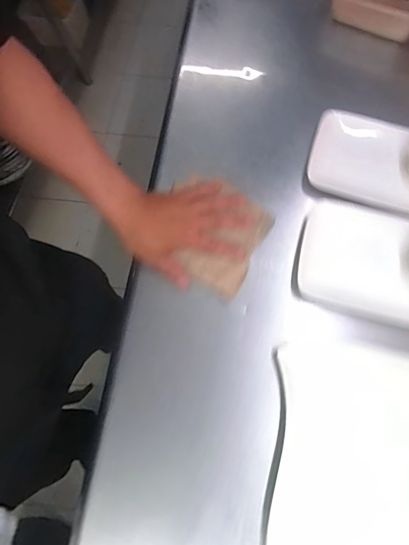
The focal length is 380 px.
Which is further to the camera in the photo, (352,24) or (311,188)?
(352,24)

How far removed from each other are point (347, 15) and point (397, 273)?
45.9 centimetres

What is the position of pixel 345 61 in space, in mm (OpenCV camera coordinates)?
(248, -372, 583)

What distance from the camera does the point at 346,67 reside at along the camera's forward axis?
0.582 meters

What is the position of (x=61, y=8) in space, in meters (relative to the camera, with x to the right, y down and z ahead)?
(-0.515, -0.936, 1.245)

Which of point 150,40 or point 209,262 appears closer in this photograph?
point 209,262

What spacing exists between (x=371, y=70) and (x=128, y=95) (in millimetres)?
1151

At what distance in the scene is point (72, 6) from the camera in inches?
49.57

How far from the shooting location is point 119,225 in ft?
1.591

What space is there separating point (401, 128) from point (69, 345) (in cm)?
66.1

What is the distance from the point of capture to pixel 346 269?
1.610 feet

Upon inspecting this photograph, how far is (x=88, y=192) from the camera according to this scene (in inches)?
18.08

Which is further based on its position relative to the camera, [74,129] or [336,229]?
[336,229]

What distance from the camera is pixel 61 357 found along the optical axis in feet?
2.357

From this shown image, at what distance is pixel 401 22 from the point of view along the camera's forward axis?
517mm

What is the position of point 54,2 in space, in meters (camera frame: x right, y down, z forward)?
(-0.529, -0.938, 1.220)

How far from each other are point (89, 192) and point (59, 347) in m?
0.349

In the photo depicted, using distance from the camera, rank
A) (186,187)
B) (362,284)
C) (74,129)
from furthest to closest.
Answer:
(186,187), (362,284), (74,129)

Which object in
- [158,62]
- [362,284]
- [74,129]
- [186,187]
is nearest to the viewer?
[74,129]

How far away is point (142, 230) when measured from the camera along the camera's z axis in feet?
1.616

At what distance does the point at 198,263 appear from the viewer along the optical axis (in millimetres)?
505

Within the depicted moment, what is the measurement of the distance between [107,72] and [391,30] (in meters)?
1.229

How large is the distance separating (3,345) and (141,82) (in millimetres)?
1189
